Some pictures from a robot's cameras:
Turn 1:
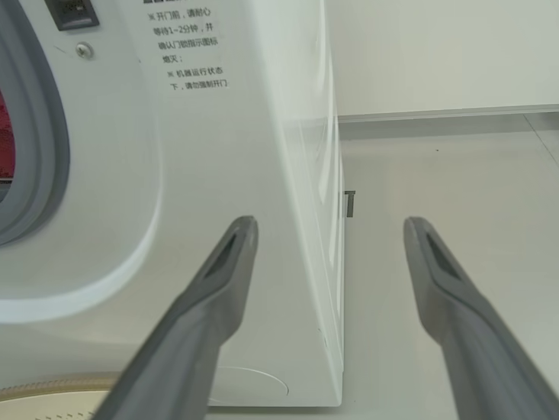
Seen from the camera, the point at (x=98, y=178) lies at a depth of 26.0 cm.
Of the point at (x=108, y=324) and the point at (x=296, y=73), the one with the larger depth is the point at (x=108, y=324).
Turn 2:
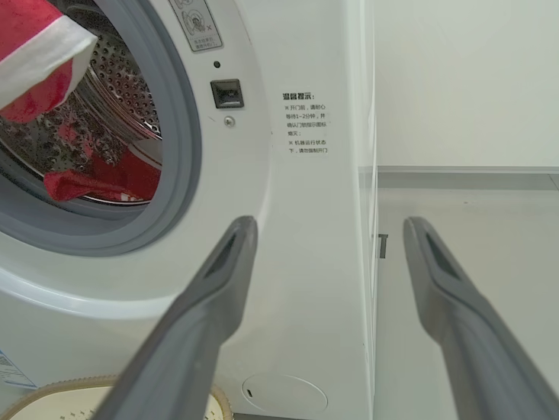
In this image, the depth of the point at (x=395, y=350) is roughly 58.4 cm.
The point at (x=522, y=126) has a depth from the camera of 79.4 cm.
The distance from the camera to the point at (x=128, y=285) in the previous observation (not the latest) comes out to 30.0 cm.
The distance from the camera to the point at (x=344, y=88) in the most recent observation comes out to 24.2 cm.
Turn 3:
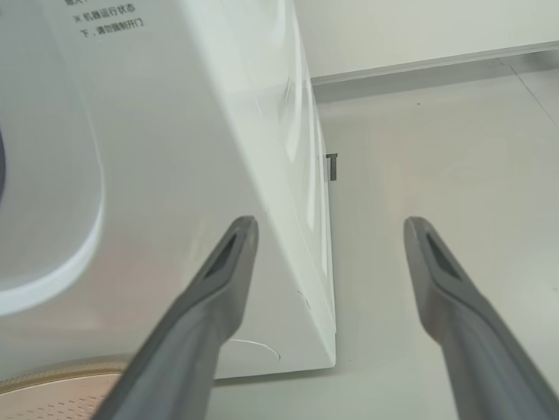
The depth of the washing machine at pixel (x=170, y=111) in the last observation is 19.8 cm.
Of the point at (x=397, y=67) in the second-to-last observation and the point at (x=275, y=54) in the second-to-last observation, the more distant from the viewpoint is the point at (x=397, y=67) in the second-to-last observation.
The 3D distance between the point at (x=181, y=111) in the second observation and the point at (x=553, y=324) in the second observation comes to 64.8 cm.
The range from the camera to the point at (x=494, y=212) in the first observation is 65.2 cm.
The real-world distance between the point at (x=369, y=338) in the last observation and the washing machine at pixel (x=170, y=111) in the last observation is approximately 38.5 cm.
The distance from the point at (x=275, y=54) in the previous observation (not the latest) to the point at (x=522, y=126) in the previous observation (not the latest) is 78.3 cm.
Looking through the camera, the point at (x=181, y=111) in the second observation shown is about 29.2 cm away.
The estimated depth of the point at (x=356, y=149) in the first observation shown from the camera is 90.3 cm.
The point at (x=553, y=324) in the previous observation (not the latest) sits 56.7 cm from the camera.
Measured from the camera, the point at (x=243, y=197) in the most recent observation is 23.9 cm away.
